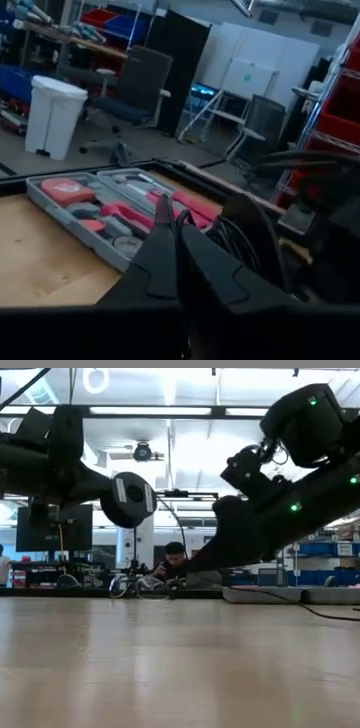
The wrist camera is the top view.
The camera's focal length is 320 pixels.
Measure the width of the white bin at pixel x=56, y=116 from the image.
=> Somewhere near 0.38 meters.
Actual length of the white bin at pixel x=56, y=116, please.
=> It's about 0.62 meters long.
